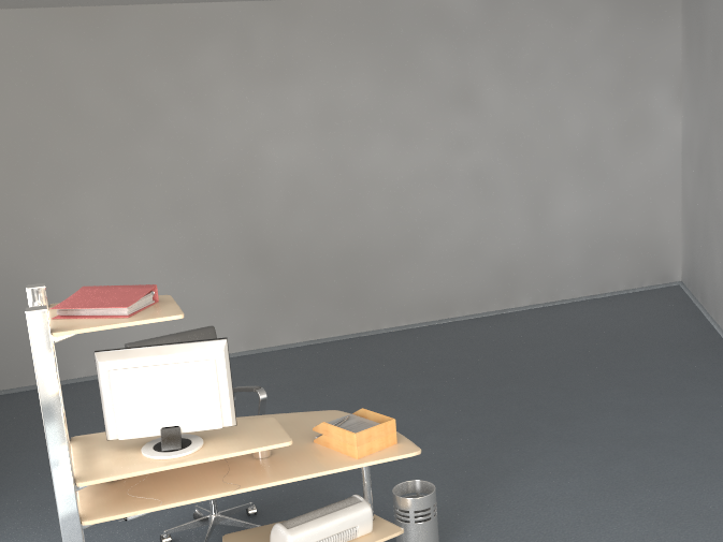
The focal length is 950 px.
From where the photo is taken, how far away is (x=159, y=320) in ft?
11.8

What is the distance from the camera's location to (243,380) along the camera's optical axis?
304 inches

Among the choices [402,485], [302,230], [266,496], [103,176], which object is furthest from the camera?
[302,230]

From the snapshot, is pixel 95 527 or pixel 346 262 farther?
pixel 346 262

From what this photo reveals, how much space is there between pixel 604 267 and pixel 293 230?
10.7ft

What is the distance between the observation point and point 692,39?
348 inches

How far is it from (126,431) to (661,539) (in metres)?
2.60

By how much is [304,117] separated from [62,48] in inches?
78.7

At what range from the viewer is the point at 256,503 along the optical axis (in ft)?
17.7

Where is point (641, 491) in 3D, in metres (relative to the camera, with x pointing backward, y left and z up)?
(-5.12, -1.54, -1.21)

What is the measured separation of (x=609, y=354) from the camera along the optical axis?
7615mm

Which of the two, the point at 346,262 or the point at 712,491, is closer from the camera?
the point at 712,491

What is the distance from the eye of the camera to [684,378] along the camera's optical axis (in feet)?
22.6

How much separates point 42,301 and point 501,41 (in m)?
5.94

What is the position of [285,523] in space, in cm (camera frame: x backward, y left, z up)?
(-414, 33, -110)

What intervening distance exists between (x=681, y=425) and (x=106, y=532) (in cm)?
355

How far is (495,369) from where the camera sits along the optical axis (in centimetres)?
747

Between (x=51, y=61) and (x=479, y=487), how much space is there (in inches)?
188

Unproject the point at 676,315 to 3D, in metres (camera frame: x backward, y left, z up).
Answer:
(-8.66, -2.91, -0.41)

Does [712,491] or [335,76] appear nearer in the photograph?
[712,491]

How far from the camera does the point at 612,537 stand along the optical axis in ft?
15.2

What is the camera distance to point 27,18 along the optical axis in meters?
7.53

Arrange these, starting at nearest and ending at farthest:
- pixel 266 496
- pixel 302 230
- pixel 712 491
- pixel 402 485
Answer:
pixel 402 485 < pixel 712 491 < pixel 266 496 < pixel 302 230
